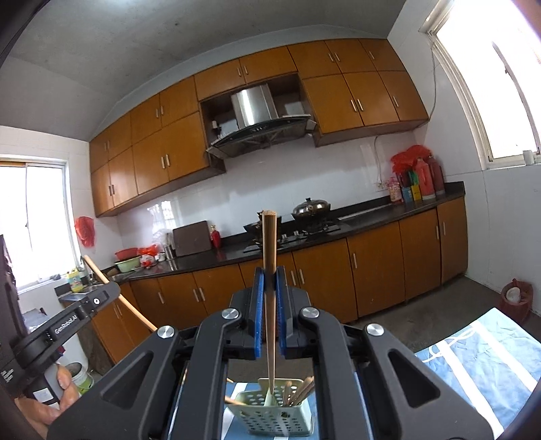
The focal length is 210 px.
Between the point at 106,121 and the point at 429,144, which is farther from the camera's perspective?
the point at 106,121

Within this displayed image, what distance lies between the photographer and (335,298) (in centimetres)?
138.9

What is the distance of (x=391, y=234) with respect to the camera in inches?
51.12

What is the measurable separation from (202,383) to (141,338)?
85.81 inches

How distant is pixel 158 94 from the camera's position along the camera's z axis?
1.610 m

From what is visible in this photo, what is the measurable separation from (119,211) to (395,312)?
302.6 centimetres

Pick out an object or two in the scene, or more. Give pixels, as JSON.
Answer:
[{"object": "holder", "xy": [271, 415]}]

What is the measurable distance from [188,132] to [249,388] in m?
1.820

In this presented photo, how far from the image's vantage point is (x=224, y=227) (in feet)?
6.677

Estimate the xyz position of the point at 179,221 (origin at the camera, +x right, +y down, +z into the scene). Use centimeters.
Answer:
(-98.2, 1.8, 210.2)

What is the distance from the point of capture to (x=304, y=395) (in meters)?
0.186

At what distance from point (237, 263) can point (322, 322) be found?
1.419 metres

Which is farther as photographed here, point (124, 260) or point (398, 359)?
point (124, 260)

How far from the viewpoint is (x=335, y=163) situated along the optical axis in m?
1.865

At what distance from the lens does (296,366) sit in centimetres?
115.2

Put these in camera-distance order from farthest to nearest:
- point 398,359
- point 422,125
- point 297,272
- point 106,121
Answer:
point 106,121
point 422,125
point 297,272
point 398,359

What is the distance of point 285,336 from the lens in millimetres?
70

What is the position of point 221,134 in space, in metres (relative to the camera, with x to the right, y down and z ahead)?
(-0.494, -0.855, 1.948)
